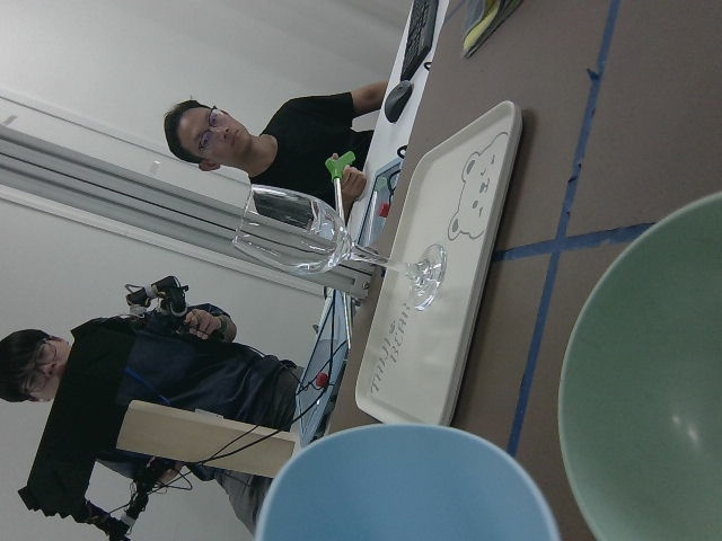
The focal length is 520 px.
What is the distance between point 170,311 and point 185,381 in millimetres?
364

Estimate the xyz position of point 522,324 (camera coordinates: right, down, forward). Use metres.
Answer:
(0.112, 0.035, 0.365)

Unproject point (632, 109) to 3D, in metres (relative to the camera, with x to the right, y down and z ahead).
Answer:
(0.168, -0.102, 0.325)

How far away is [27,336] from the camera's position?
151.9 centimetres

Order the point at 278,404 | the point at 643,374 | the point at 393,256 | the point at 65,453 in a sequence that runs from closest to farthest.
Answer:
the point at 643,374
the point at 393,256
the point at 65,453
the point at 278,404

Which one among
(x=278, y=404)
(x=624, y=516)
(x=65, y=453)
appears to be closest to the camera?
(x=624, y=516)

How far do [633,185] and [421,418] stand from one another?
0.259 metres

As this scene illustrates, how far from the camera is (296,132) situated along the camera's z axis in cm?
171.5

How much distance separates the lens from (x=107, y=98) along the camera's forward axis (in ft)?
8.079

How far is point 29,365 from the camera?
1.471m

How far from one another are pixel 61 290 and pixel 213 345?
44.19 inches

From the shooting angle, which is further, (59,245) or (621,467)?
(59,245)

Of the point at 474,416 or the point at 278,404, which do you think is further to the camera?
the point at 278,404

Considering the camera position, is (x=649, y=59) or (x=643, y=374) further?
(x=649, y=59)

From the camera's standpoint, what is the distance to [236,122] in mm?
1642

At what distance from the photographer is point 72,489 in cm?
114.6

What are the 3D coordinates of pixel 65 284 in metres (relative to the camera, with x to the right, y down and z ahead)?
(-1.329, 0.050, 2.356)

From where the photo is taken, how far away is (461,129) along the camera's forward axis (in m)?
0.583

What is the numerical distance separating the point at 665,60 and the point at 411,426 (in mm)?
269

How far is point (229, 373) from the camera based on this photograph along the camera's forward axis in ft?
5.324

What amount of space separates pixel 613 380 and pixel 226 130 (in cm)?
153.3

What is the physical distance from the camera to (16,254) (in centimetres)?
230.7

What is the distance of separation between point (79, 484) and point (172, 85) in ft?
6.538
